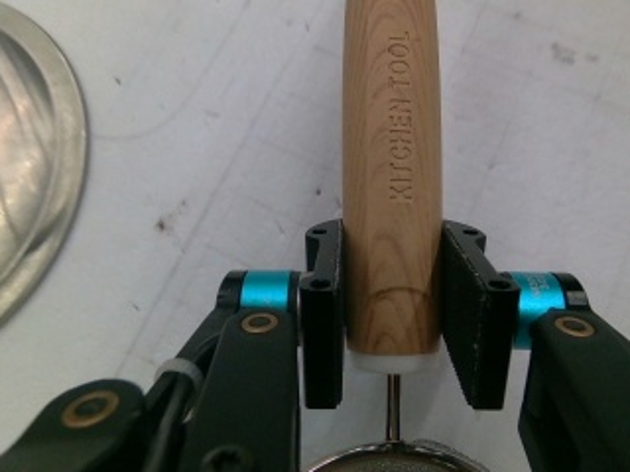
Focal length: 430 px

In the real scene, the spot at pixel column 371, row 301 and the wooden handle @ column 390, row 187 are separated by 2 cm, point to point.
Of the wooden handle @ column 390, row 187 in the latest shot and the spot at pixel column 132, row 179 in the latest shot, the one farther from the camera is the spot at pixel column 132, row 179 in the latest shot.
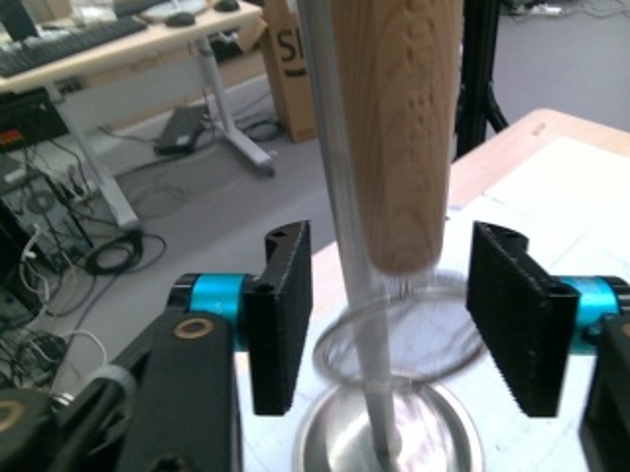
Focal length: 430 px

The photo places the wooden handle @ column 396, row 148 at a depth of 8 cm.
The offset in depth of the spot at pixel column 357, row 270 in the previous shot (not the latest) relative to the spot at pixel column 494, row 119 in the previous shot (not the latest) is -5 cm.
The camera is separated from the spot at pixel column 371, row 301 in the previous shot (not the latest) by 8 cm.
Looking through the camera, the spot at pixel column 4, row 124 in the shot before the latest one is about 16 cm away.
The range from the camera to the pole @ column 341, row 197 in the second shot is 16 cm.
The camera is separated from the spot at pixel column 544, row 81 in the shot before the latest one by 14 cm.
